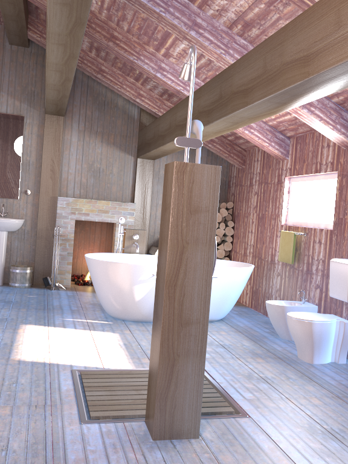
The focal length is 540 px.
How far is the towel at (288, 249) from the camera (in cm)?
612.7
